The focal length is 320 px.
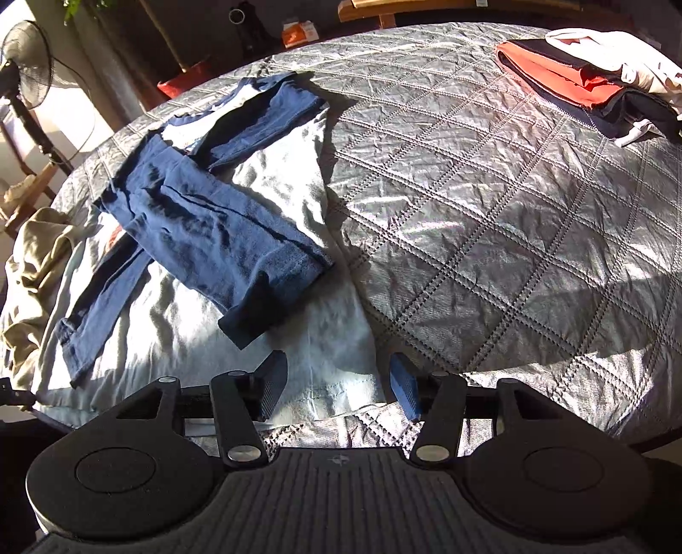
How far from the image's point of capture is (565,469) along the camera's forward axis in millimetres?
43

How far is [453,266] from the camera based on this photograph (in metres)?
0.193

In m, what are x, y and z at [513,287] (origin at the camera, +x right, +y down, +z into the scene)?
(0.106, 0.000, 0.173)

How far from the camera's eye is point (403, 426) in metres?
0.153

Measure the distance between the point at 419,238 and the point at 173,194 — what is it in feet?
0.846

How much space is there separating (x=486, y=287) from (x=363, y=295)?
0.077 m

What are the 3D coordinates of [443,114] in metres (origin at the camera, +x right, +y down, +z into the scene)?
(0.104, -0.173, 0.275)

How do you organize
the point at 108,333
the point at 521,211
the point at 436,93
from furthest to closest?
the point at 436,93 → the point at 108,333 → the point at 521,211

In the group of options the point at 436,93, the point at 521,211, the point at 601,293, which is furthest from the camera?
the point at 436,93

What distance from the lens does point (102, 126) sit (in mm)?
932

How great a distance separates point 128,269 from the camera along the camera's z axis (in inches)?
10.61

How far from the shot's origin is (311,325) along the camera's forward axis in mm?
196

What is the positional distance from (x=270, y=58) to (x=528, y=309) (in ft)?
2.023

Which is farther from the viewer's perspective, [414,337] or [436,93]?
[436,93]

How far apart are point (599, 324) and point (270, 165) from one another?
1.005ft

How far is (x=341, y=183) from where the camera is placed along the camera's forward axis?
25.4 centimetres

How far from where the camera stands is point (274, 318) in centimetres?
19.8

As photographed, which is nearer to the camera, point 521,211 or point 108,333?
point 521,211

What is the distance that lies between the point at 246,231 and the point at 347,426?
164 millimetres

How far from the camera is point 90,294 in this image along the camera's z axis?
268 millimetres

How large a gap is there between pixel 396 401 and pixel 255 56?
1.276 metres

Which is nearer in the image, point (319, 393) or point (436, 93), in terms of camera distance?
point (319, 393)

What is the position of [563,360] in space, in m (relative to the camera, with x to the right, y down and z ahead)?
(0.125, 0.041, 0.142)
